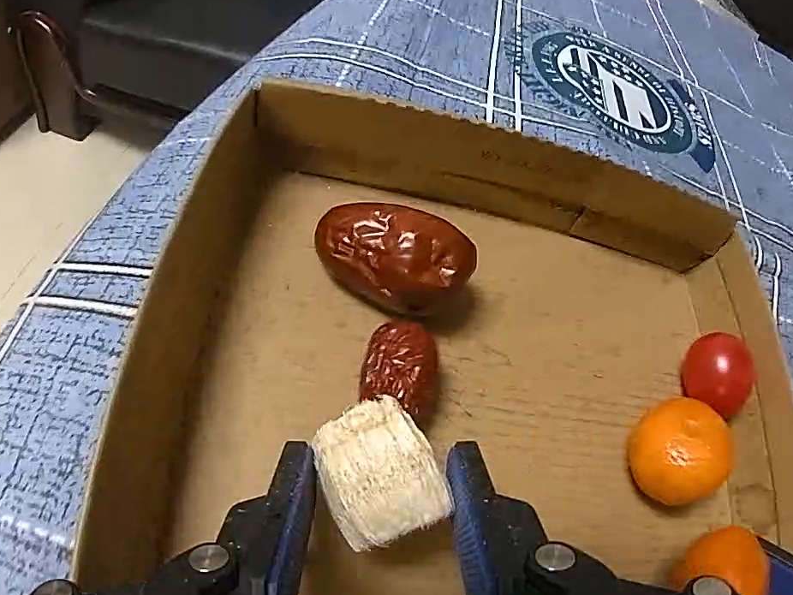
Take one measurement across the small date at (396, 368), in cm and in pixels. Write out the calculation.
Real span ≈ 2.0 cm
Opposite edges: (364, 359), (437, 379)
Span in the image = sqrt((437 - 364)^2 + (379 - 359)^2) = 76 px
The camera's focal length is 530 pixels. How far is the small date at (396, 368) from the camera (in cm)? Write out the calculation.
Distance = focal length * real span / span in the image = 530 * 2.0 / 76 = 13.9 cm
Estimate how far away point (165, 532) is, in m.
0.118
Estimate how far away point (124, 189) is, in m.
0.181
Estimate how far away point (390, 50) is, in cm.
24.6
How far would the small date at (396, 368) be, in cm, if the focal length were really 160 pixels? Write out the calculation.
Distance = focal length * real span / span in the image = 160 * 2.0 / 76 = 4.2 cm
